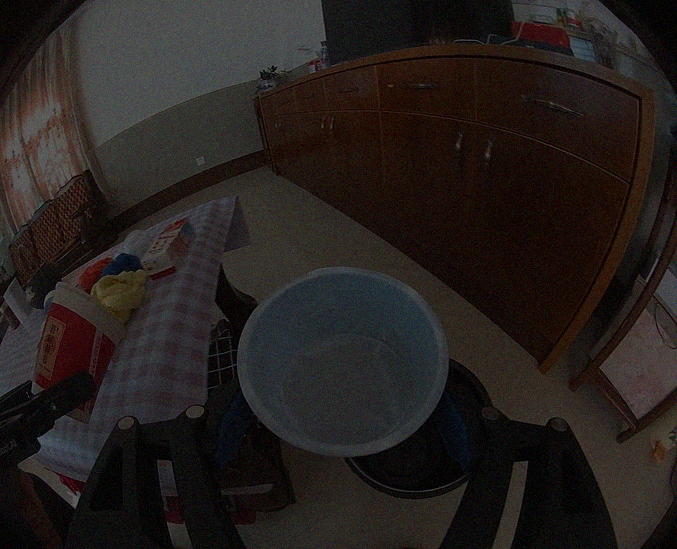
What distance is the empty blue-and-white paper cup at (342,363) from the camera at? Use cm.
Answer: 13.9
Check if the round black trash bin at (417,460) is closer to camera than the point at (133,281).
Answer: no
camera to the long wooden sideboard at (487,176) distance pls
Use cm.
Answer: 51.4
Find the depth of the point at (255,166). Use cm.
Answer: 244.8
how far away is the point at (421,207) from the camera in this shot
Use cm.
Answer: 79.5
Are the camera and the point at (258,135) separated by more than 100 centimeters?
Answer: yes
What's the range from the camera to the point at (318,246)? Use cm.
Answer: 116.0
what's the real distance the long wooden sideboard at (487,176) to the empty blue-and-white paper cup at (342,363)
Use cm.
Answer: 60.5
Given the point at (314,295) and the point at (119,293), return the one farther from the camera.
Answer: point at (119,293)
